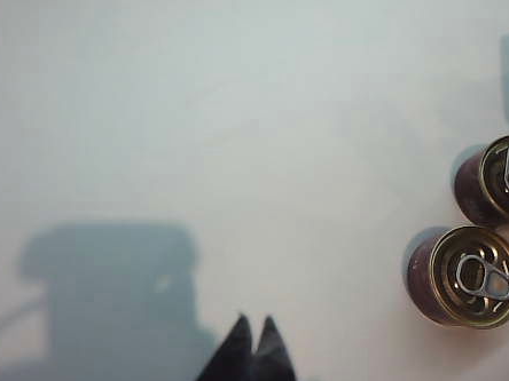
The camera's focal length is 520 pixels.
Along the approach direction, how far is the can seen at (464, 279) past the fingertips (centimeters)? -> That'd be 14.2 cm.
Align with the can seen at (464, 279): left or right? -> Right.
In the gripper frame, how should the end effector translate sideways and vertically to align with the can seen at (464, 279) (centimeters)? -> Move 9.3 cm right and 12.7 cm down.
